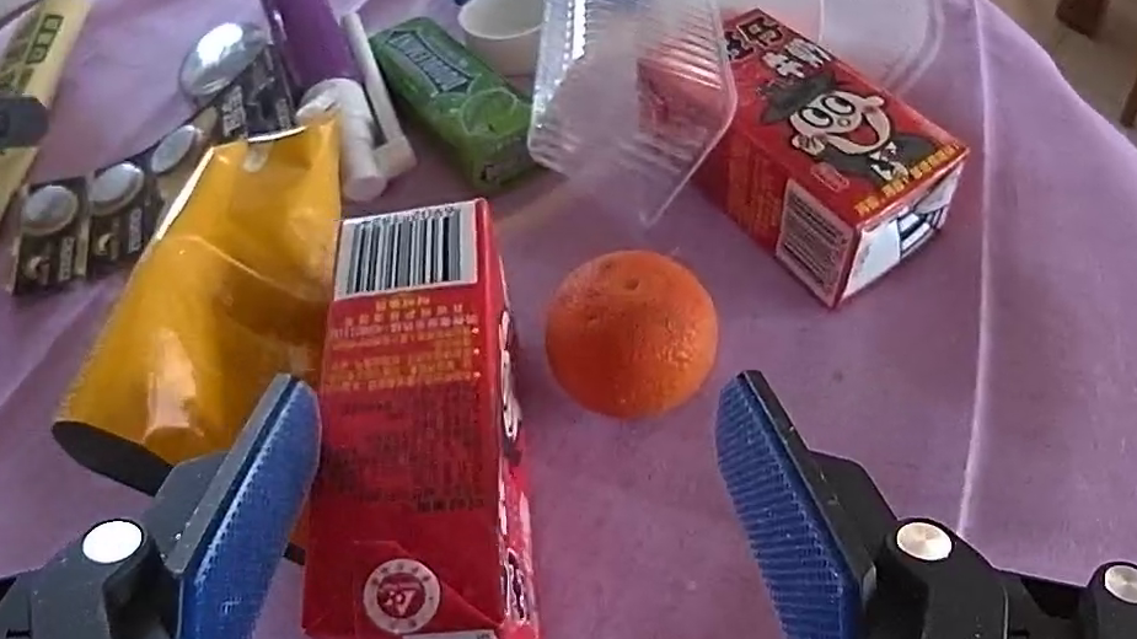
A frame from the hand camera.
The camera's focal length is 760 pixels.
To line the yellow pouch up vertically with the orange at <629, 326> in the picture, must the yellow pouch slide to the right? Answer: Yes.
If the yellow pouch slides right in the image, does the sideways gap between it and the orange at <629, 326> get smaller? Answer: Yes.
